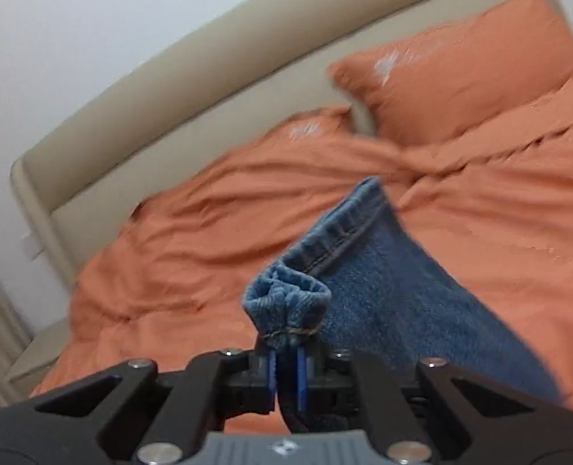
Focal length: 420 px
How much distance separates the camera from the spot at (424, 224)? 0.66 m
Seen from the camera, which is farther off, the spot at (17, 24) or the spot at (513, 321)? the spot at (17, 24)
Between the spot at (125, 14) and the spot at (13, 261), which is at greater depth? the spot at (13, 261)
